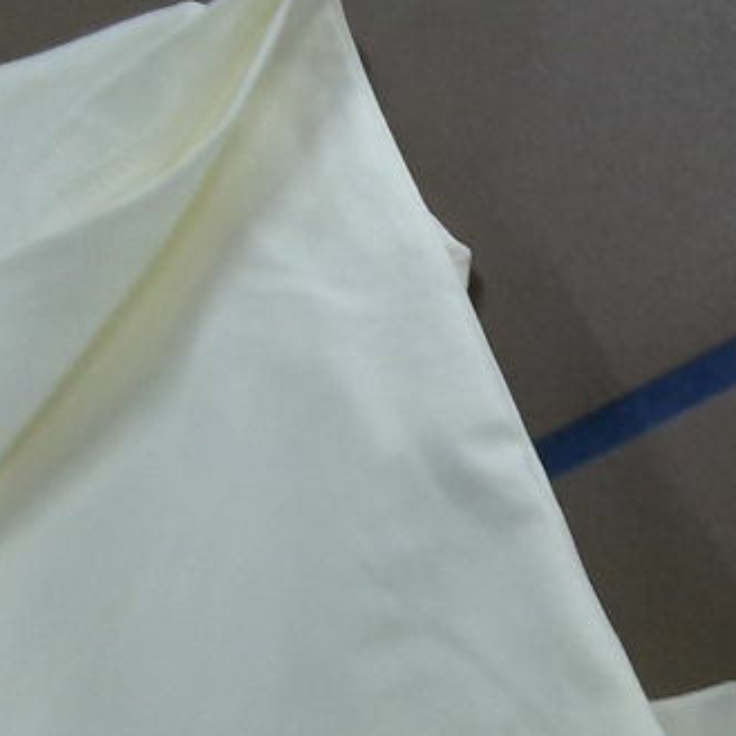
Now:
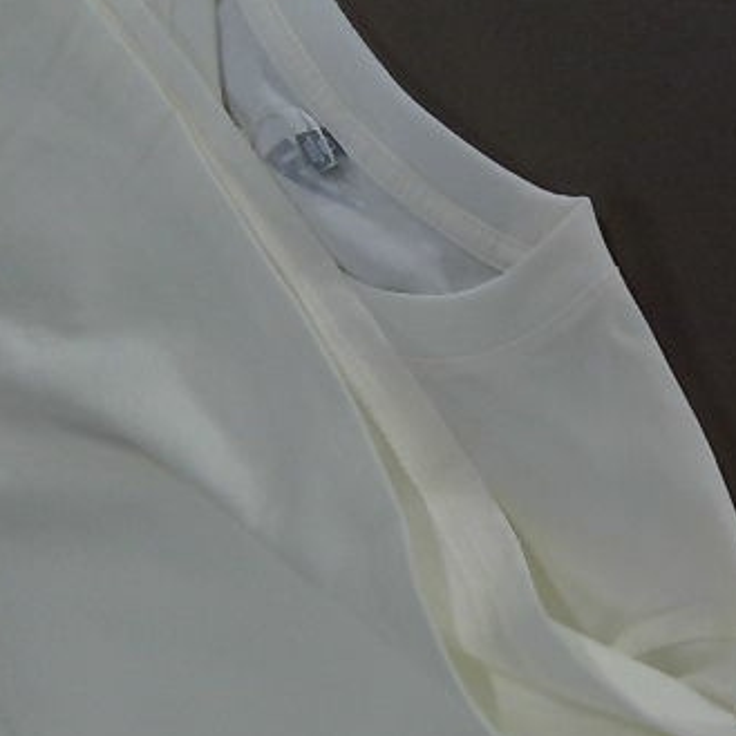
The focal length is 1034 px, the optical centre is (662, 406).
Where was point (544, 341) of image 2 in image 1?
out of view
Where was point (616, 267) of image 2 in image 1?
out of view
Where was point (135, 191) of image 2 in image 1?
out of view
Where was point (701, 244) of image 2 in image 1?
out of view
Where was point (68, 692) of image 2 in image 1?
out of view
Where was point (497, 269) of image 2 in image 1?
out of view
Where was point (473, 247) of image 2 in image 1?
out of view
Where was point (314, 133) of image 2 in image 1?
out of view
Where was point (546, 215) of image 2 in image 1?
out of view
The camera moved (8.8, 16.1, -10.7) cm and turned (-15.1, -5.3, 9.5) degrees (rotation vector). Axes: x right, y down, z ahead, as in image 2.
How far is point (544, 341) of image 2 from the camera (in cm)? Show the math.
In image 1: out of view, so can't triangulate
Depth by eye ~ 31.9 cm
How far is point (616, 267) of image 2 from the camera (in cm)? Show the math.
In image 1: out of view, so can't triangulate
Depth by eye ~ 31.1 cm
